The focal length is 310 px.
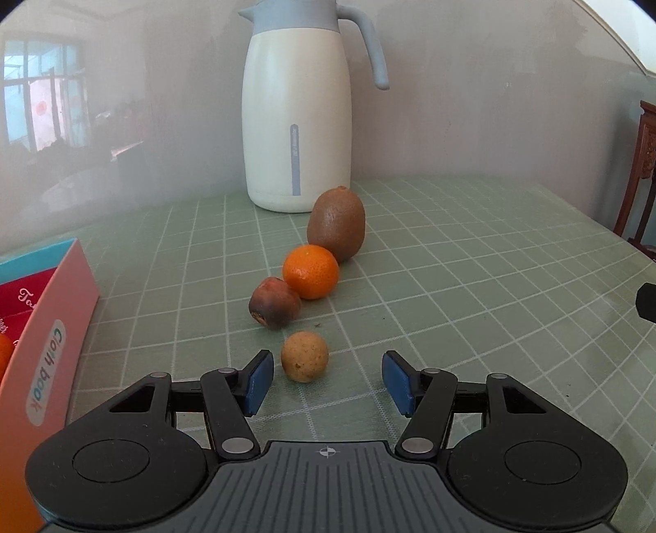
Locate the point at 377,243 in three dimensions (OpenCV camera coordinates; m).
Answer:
(0.047, -0.037, 0.283)

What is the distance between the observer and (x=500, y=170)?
517 millimetres

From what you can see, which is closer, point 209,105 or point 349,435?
point 349,435

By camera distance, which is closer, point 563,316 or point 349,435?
point 349,435

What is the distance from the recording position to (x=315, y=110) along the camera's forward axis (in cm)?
27.6

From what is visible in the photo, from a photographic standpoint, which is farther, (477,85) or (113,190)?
(477,85)

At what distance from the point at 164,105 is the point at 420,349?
42.0cm

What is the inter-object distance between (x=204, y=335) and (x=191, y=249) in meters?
0.12

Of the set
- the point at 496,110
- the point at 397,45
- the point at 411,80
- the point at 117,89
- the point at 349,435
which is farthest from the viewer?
the point at 496,110

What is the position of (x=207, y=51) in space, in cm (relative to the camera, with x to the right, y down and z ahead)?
(-15.9, -30.6, 29.8)

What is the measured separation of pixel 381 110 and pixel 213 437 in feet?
1.52

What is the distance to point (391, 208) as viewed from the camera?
1.138ft

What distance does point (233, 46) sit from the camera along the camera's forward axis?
30.4 centimetres

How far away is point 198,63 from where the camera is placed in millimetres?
304

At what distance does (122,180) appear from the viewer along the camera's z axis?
0.36m

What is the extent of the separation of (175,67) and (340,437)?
1.470ft

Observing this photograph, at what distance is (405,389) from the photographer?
0.10 metres

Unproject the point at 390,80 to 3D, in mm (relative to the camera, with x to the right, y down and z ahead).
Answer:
(94, -303, 381)

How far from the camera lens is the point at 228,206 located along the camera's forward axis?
1.192 feet

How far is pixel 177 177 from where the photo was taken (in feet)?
1.26

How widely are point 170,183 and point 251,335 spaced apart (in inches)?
12.56

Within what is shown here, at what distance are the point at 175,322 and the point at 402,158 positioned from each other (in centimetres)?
41.6

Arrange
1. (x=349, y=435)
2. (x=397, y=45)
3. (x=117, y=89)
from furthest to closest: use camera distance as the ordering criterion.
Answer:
(x=397, y=45) → (x=117, y=89) → (x=349, y=435)
